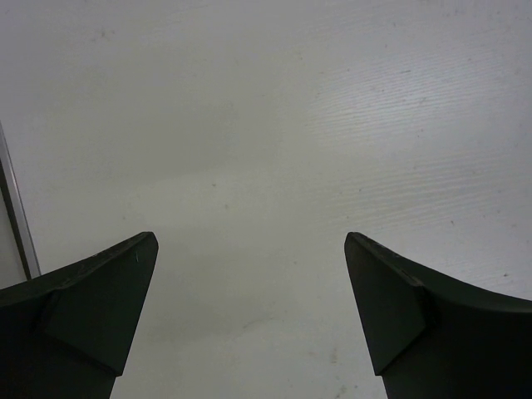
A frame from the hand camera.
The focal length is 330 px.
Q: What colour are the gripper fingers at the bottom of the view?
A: Black or very dark grey
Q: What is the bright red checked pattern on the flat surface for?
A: The surface has no red checked pattern; it is a plain pale grey with faint marks.
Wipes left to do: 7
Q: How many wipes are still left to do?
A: There are 7 wipes left to do.
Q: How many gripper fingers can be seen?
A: Two gripper fingers can be seen.
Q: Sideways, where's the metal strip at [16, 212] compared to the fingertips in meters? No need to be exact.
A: 0.25 m to the left
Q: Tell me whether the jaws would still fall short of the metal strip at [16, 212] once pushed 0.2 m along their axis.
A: no
